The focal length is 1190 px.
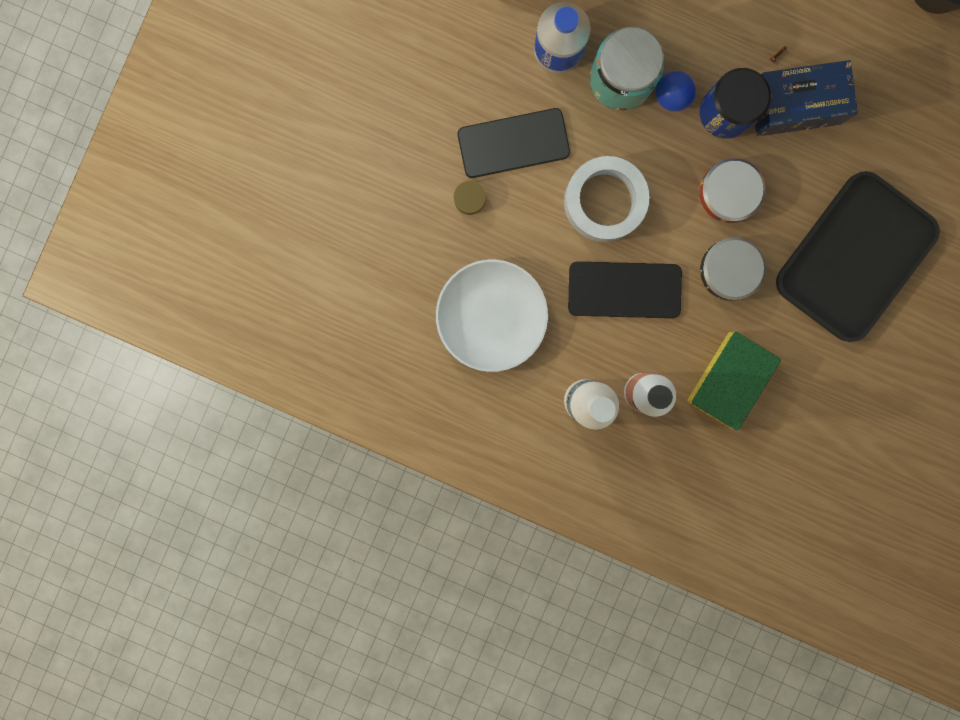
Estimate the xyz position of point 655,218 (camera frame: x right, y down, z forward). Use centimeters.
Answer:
(24.3, -19.6, 165.1)

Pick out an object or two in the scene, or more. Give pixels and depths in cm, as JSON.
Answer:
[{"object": "bottle", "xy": [650, 394], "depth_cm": 149.7}, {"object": "box", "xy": [808, 98], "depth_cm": 157.1}]

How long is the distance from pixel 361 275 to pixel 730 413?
53.8cm

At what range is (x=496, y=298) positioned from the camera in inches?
64.89

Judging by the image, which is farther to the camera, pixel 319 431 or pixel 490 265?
pixel 319 431

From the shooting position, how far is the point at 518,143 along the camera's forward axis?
5.386ft

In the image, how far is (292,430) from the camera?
2.421m

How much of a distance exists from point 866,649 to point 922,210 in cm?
61.1

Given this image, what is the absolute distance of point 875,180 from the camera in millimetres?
1644

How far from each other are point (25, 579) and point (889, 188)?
5.948ft

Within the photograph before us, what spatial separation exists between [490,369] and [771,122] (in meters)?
0.495

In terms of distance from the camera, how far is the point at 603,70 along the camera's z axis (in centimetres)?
153.1

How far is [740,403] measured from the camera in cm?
161.5

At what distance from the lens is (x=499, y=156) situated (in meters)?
1.642

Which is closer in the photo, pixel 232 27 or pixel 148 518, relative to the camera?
pixel 232 27

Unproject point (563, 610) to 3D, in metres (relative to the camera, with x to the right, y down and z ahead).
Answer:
(0.170, 0.509, 2.426)

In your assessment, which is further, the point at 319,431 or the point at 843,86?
the point at 319,431

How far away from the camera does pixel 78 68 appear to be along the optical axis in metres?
2.413
